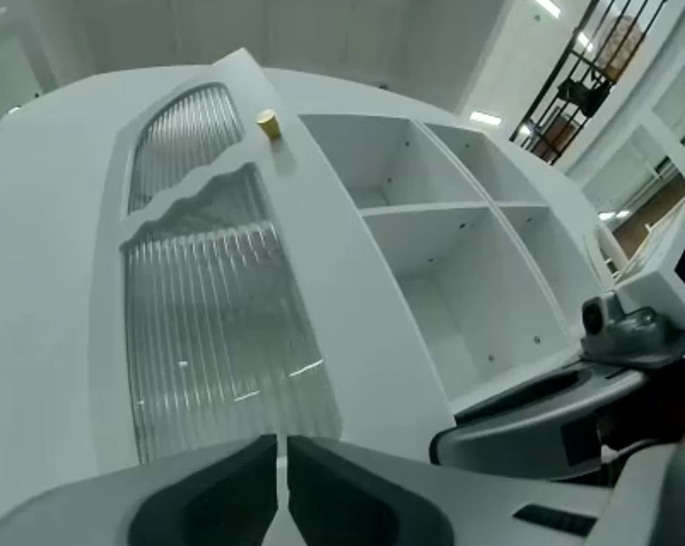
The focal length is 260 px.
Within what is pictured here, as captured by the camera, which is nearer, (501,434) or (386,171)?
(501,434)

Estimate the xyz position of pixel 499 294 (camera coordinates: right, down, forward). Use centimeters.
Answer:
(32.9, 3.7, 52.2)

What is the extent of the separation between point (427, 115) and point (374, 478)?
1.745 metres

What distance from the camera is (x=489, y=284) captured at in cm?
54.1

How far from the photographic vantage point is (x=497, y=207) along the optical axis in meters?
0.523

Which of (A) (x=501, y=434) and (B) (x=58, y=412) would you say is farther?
(B) (x=58, y=412)

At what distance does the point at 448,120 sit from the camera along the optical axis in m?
1.479

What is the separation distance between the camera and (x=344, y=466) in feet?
0.226

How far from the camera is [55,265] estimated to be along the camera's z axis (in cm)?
42.1

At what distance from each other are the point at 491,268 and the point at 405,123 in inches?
16.63

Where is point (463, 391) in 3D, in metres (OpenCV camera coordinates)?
(0.285, 0.258, 0.543)

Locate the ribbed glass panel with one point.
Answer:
(205, 330)

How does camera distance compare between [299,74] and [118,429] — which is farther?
[299,74]

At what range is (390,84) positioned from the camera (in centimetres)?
463.0

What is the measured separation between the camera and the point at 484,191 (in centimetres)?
54.0

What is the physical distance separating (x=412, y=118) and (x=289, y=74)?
117.7cm

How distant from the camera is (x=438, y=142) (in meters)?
0.612

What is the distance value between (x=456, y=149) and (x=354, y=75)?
4.549 metres
